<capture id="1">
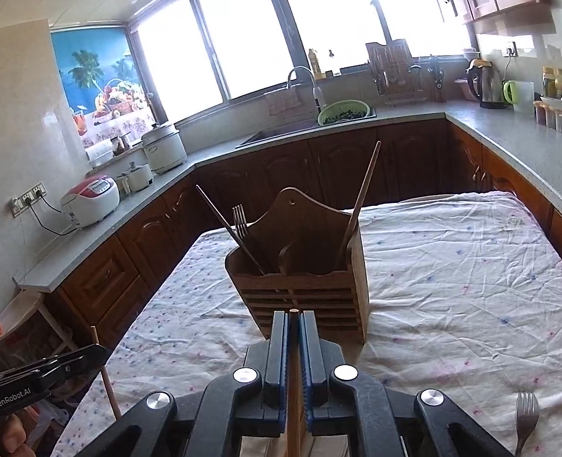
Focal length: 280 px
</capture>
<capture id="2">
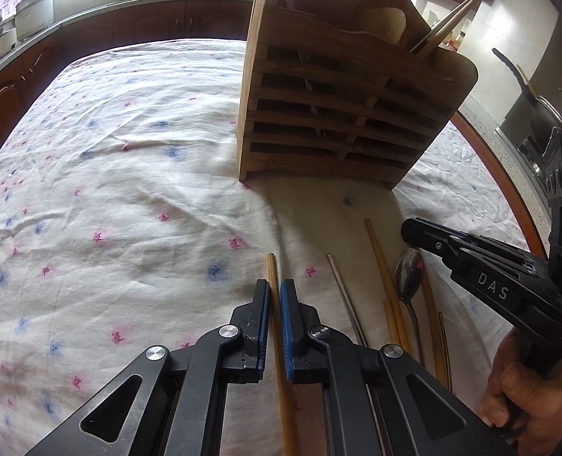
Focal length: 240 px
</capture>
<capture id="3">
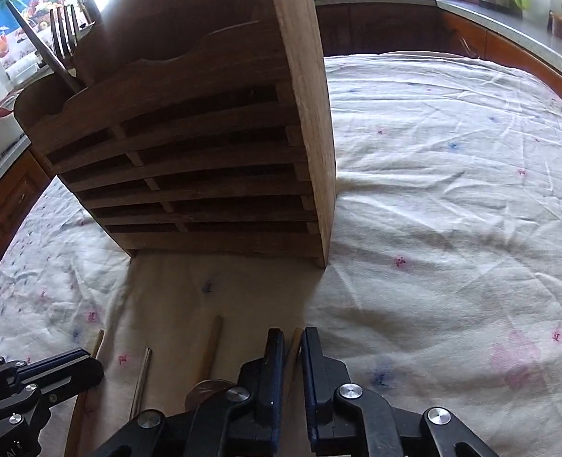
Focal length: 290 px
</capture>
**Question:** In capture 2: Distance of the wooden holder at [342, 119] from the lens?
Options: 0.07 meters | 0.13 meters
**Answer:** 0.13 meters

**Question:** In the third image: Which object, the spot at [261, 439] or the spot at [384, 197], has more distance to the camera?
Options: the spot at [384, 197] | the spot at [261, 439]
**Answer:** the spot at [384, 197]

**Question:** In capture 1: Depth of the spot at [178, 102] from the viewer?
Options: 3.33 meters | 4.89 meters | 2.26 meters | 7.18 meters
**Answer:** 2.26 meters

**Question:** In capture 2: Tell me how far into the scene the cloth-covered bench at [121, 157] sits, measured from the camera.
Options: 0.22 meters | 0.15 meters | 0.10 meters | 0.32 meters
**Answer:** 0.15 meters

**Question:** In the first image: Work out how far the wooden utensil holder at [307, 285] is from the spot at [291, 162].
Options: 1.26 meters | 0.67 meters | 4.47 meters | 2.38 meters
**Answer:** 1.26 meters

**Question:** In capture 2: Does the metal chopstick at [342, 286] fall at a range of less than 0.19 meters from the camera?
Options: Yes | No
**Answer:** Yes

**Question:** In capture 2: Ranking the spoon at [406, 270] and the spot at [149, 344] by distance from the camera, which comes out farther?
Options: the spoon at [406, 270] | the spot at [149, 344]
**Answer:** the spoon at [406, 270]

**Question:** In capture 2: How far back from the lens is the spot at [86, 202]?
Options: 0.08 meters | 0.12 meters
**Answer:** 0.12 meters

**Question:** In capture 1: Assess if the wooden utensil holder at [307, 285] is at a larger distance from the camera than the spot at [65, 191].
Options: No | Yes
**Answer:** No

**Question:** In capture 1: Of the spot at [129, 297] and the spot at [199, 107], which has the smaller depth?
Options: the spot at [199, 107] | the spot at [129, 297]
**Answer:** the spot at [129, 297]

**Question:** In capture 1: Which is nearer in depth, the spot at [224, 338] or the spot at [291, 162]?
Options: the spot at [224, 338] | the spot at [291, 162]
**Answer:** the spot at [224, 338]

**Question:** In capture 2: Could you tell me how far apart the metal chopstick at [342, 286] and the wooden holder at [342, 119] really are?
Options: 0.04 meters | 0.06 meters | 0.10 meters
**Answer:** 0.10 meters

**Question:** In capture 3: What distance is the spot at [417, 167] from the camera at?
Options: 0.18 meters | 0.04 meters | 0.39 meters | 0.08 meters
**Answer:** 0.18 meters

